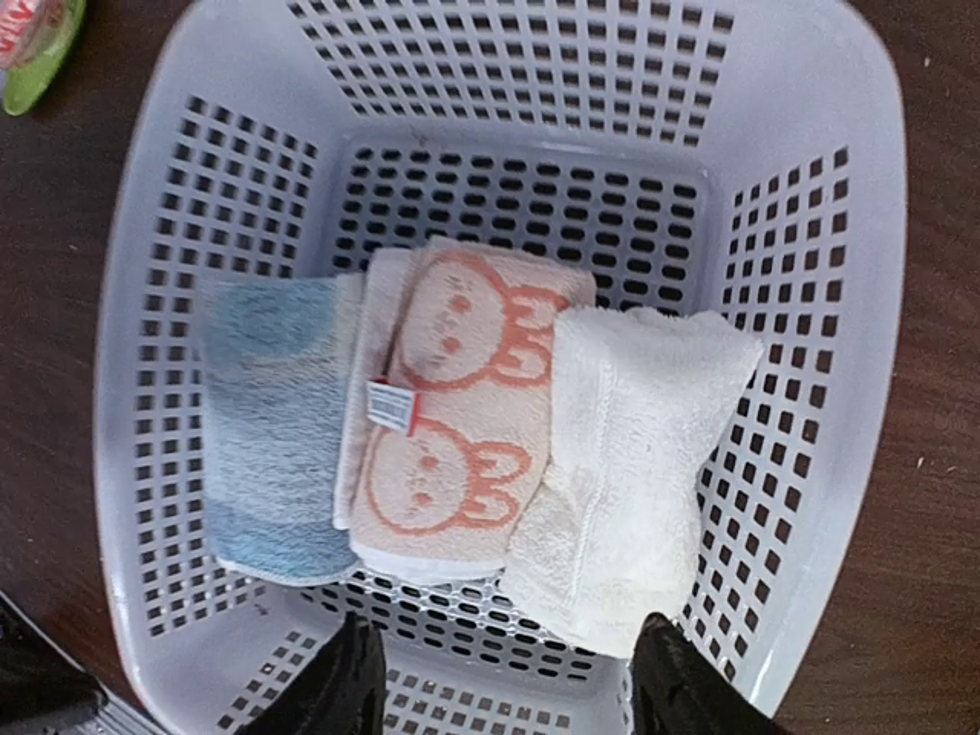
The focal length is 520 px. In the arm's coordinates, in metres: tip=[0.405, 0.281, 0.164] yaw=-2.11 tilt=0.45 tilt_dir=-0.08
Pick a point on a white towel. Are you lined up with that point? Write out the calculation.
White towel: pixel (648, 386)
Going straight down, the gripper lands at: (559, 510)
Gap right in the image ≈ 0.031 m
Gap up in the image ≈ 0.046 m
Image right, in the arm's axes = (cos(yaw), sin(yaw)) = (cos(-2.11), sin(-2.11)) = (-0.513, -0.858)
Image up, in the arm's axes = (-sin(yaw), cos(yaw)) = (0.858, -0.513)
Move = gap right × image right + gap up × image up = 0.031 × (-0.513, -0.858) + 0.046 × (0.858, -0.513) = (0.024, -0.050) m
Goal = tip + move = (0.405, 0.281) + (0.024, -0.050) = (0.429, 0.231) m
Distance to move = √(0.024² + (-0.050)²) = 0.055 m
Lined up (within 0.02 m)? 0.055 ≥ 0.02, so no
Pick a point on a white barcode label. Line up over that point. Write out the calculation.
White barcode label: pixel (392, 405)
Going straight down, the gripper lands at: (559, 510)
Gap right in the image ≈ -0.060 m
Gap up in the image ≈ 0.040 m
Image right, in the arm's axes = (cos(yaw), sin(yaw)) = (cos(-2.11), sin(-2.11)) = (-0.513, -0.858)
Image up, in the arm's axes = (-sin(yaw), cos(yaw)) = (0.858, -0.513)
Move = gap right × image right + gap up × image up = -0.060 × (-0.513, -0.858) + 0.040 × (0.858, -0.513) = (0.065, 0.031) m
Goal = tip + move = (0.405, 0.281) + (0.065, 0.031) = (0.470, 0.312) m
Distance to move = √(0.065² + 0.031²) = 0.072 m
Lined up before moving (within 0.02 m)? 0.072 ≥ 0.02, so no
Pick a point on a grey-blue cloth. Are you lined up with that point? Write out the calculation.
Grey-blue cloth: pixel (277, 343)
Going straight down, the gripper lands at: (559, 510)
Gap right in the image ≈ -0.101 m
Gap up in the image ≈ 0.063 m
Image right, in the arm's axes = (cos(yaw), sin(yaw)) = (cos(-2.11), sin(-2.11)) = (-0.513, -0.858)
Image up, in the arm's axes = (-sin(yaw), cos(yaw)) = (0.858, -0.513)
Move = gap right × image right + gap up × image up = -0.101 × (-0.513, -0.858) + 0.063 × (0.858, -0.513) = (0.106, 0.054) m
Goal = tip + move = (0.405, 0.281) + (0.106, 0.054) = (0.511, 0.335) m
Distance to move = √(0.106² + 0.054²) = 0.119 m
Lined up (within 0.02 m)? 0.119 ≥ 0.02, so no
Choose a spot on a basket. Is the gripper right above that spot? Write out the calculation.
Basket: pixel (699, 152)
Going straight down, the gripper lands at: (559, 510)
Gap right in the image ≈ 0.061 m
Gap up in the image ≈ 0.144 m
Image right, in the arm's axes = (cos(yaw), sin(yaw)) = (cos(-2.11), sin(-2.11)) = (-0.513, -0.858)
Image up, in the arm's axes = (-sin(yaw), cos(yaw)) = (0.858, -0.513)
Move = gap right × image right + gap up × image up = 0.061 × (-0.513, -0.858) + 0.144 × (0.858, -0.513) = (0.092, -0.126) m
Goal = tip + move = (0.405, 0.281) + (0.092, -0.126) = (0.497, 0.155) m
Distance to move = √(0.092² + (-0.126)²) = 0.156 m
Lined up (within 0.02 m)? 0.156 ≥ 0.02, so no
